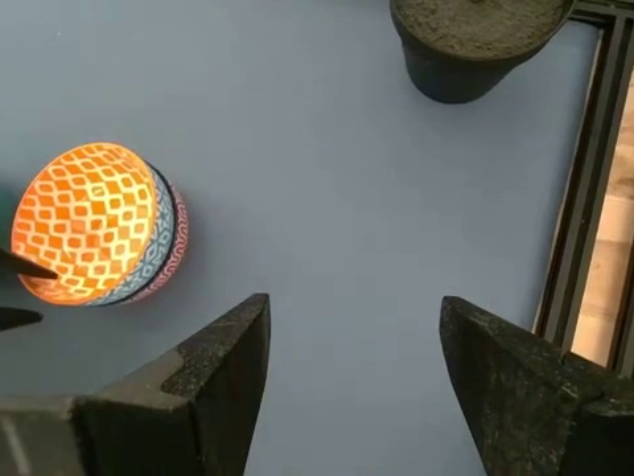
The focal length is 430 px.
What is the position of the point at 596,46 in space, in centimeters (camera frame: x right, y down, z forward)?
(23.3, -15.9, 35.4)

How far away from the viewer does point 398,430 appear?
1.050 feet

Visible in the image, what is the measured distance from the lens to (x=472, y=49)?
0.28 metres

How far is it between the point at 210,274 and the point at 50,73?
0.836 feet

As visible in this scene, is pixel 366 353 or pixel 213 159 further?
pixel 213 159

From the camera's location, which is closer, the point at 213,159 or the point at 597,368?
the point at 597,368

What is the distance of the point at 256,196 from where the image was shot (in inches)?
14.37

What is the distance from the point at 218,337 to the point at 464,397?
0.05 meters

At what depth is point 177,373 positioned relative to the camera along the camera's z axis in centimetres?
6.6

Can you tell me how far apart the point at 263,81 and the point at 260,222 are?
5.05 inches

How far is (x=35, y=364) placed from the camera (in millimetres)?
362

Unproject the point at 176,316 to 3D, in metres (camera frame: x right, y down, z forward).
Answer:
(-0.116, 0.065, 0.355)

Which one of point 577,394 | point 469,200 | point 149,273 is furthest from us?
point 469,200

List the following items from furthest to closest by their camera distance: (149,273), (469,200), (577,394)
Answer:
(469,200) → (149,273) → (577,394)

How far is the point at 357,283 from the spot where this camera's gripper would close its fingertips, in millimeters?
236

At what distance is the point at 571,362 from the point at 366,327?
272 millimetres

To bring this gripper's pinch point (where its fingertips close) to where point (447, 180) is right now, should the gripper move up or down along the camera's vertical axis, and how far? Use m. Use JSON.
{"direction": "up", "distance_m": 0.066}

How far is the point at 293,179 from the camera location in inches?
14.33

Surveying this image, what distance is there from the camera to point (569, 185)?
33.6cm

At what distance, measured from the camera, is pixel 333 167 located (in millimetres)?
362

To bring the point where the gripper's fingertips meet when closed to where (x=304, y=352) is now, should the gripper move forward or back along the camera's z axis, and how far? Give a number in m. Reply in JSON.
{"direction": "forward", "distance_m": 0.229}

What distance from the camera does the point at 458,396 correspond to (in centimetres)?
9.4

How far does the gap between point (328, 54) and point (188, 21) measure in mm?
138

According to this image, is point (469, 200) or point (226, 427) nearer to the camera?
point (226, 427)

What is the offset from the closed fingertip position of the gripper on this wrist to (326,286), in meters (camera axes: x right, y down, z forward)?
(-0.003, 0.020, 0.237)

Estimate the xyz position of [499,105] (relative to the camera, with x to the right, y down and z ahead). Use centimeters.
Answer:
(15.2, -11.0, 35.5)

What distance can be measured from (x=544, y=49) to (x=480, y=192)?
137 mm
